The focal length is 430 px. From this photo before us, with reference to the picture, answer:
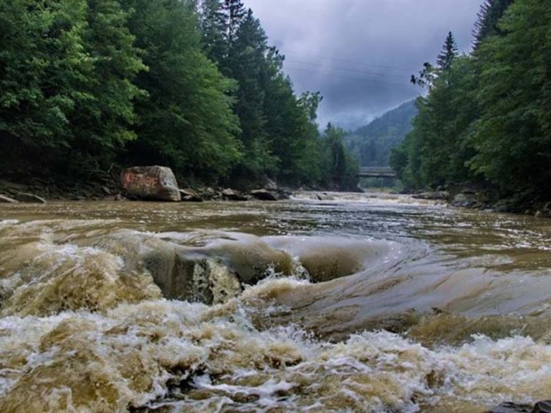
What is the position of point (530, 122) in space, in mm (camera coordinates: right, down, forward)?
(8614, -2828, 14675)

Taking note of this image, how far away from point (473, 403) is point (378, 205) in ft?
61.7

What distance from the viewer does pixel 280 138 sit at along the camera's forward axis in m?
44.4

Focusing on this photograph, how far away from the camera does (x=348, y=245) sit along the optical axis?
6486 millimetres

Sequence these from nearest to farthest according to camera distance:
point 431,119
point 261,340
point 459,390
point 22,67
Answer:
point 459,390, point 261,340, point 22,67, point 431,119

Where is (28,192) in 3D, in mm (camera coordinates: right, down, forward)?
(-8336, -469, 14372)

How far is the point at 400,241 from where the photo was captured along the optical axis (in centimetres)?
709

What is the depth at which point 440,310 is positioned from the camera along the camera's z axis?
13.2 feet

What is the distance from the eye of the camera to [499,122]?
15.6 meters

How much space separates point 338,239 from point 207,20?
35039mm

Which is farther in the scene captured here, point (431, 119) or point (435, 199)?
point (431, 119)

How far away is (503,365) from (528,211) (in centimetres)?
1461

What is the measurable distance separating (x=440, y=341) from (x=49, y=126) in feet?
46.7

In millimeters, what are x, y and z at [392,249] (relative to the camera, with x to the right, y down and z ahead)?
(1737, 634, 6418)

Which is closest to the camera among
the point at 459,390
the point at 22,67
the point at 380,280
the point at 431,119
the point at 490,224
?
the point at 459,390

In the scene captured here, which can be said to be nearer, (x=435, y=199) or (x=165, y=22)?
(x=165, y=22)

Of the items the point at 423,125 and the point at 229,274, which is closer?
the point at 229,274

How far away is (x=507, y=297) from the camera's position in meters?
4.03

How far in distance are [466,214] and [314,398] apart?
547 inches

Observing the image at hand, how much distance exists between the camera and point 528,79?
602 inches

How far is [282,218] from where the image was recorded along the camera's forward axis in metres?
11.0

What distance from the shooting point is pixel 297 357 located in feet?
11.3

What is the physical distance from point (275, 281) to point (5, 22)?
13.0 metres
